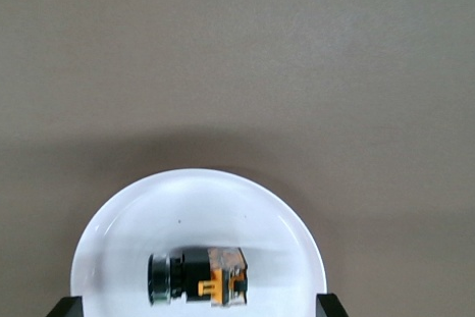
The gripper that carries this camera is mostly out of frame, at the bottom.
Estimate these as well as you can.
Question: How far is the plate near (116,248) displaced sideways from the gripper fingers? Report lengths in inches. Reply in plain English.
Answer: Just about 2.8 inches left.

Question: how far in front of the tool tip is the plate near (116,248), along the approach
Report lengths in inches. Reply in plain English.
Answer: 5.2 inches along the approach axis.

